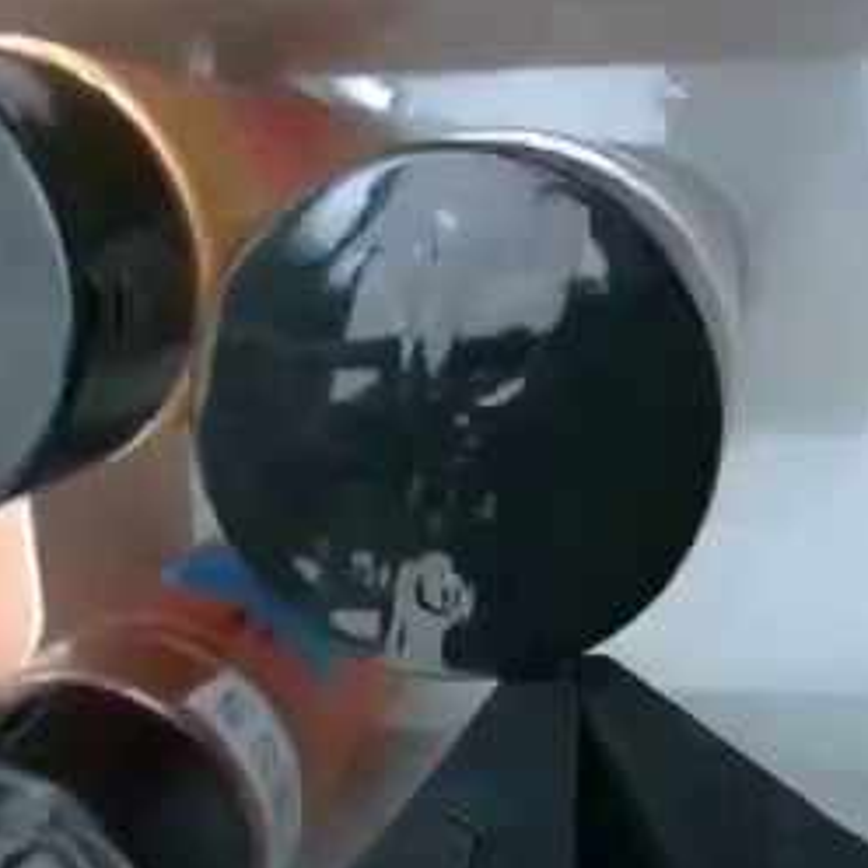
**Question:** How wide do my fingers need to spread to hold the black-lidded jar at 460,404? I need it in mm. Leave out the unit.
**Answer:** 44

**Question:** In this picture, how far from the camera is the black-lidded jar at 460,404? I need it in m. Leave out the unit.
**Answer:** 0.092

